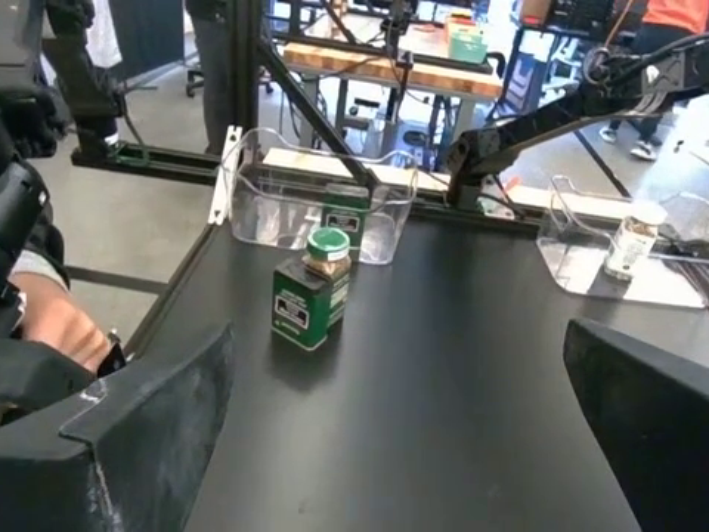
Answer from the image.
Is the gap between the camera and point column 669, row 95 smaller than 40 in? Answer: yes
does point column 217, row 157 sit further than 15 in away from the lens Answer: yes
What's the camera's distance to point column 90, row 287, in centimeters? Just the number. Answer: 180.2
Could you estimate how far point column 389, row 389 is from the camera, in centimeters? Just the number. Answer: 48.2
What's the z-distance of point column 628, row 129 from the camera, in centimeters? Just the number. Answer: 425.7
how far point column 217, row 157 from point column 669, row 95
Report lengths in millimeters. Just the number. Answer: 640
